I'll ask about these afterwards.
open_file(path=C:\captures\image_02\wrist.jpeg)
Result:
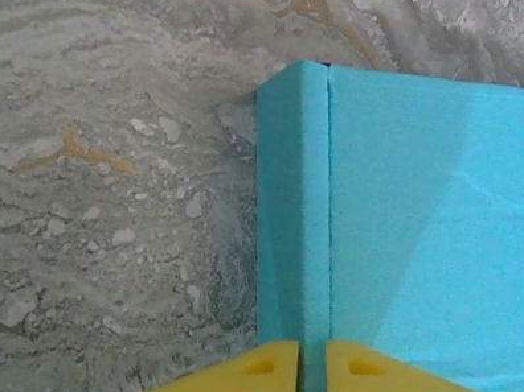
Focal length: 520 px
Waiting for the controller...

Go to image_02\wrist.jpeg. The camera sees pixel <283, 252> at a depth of 0.10 m.
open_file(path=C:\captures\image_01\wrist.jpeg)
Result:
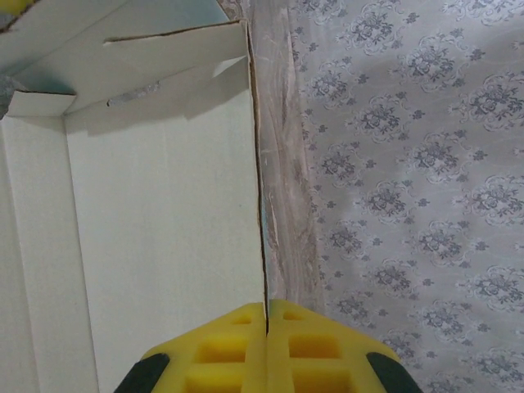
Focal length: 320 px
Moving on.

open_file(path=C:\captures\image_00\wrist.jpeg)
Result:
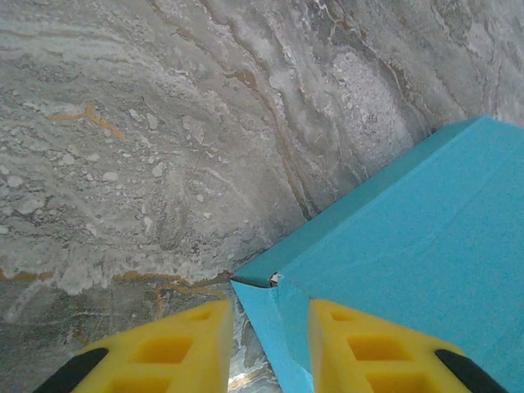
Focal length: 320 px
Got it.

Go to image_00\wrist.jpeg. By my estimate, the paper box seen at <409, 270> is 0.12 m from the camera.
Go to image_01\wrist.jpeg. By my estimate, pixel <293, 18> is 0.46 m from the camera.
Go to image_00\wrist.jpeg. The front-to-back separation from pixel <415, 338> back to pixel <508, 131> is 0.13 m.
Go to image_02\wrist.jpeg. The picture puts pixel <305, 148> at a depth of 0.09 m.
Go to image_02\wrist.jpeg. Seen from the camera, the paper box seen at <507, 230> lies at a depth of 0.11 m.
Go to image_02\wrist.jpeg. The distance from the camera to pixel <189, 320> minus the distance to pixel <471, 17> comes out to -0.03 m.
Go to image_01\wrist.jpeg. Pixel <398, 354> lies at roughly 0.50 m from the camera.
